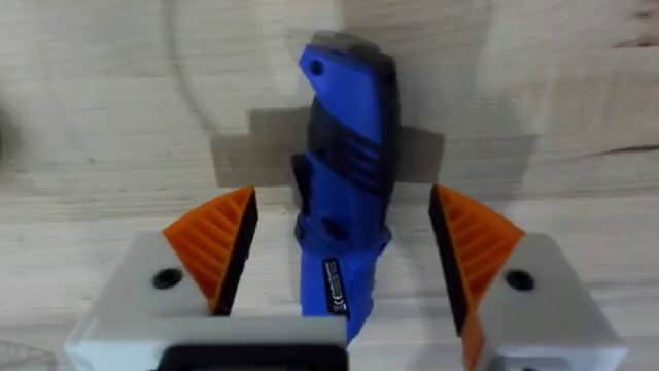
**Question:** i need the depth for the spot at pixel (x=280, y=85)
Options: 93mm | 199mm
**Answer:** 199mm

**Question:** For this image, is the blue screwdriver at pixel (x=348, y=176) less than 260mm away from the camera?
Options: No | Yes
**Answer:** Yes

**Question:** I need to know which is nearer the camera, the spot at pixel (x=98, y=69) or the spot at pixel (x=342, y=79).
Options: the spot at pixel (x=98, y=69) | the spot at pixel (x=342, y=79)
**Answer:** the spot at pixel (x=342, y=79)

**Question:** Which one is closer to the lens, the spot at pixel (x=54, y=198) or the spot at pixel (x=382, y=64), in this image?
Options: the spot at pixel (x=382, y=64) | the spot at pixel (x=54, y=198)
**Answer:** the spot at pixel (x=382, y=64)

